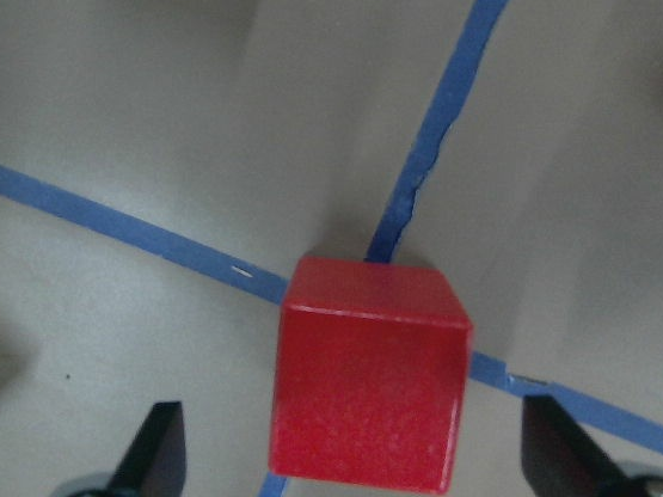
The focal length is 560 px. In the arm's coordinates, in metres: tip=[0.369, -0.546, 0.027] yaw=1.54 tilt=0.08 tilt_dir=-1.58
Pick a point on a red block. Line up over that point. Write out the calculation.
Red block: at (373, 359)
Spot straight below the gripper: (349, 410)
Error right in the image: about 0.006 m
Error up in the image: about 0.021 m
Image right, in the arm's axes = (cos(yaw), sin(yaw)) = (cos(1.54), sin(1.54)) = (0.031, 1.000)
Image up, in the arm's axes = (-sin(yaw), cos(yaw)) = (-1.000, 0.031)
Move = error right * image right + error up * image up = 0.006 * (0.031, 1.000) + 0.021 * (-1.000, 0.031) = (-0.021, 0.007) m
New position = tip + move = (0.369, -0.546) + (-0.021, 0.007) = (0.348, -0.539) m
Length of the move = sqrt((-0.021)^2 + 0.007^2) = 0.022 m
Lined up to begin with (within 0.02 m)? 0.022 >= 0.02, so no
